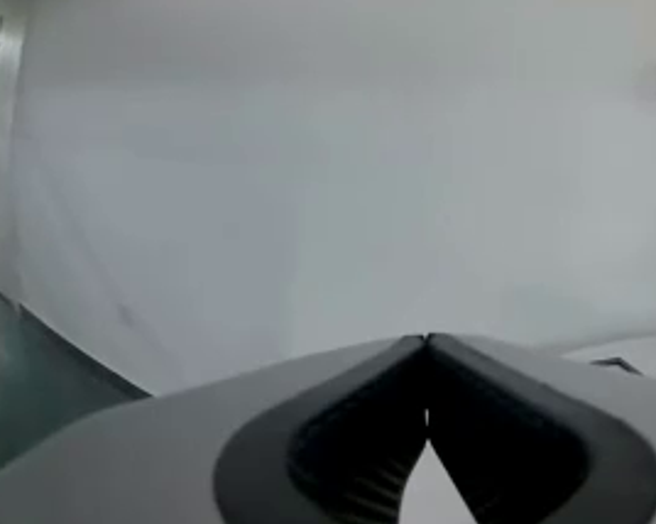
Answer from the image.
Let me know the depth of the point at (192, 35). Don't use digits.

One hundred fifteen centimetres.

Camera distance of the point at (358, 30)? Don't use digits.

Eighty-seven centimetres.

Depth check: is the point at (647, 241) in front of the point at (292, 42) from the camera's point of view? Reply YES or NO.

YES.

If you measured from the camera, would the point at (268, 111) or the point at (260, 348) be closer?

The point at (268, 111).

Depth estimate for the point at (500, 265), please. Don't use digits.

Eighty-three centimetres.

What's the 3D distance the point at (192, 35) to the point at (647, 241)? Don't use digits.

One hundred fifty-three centimetres.

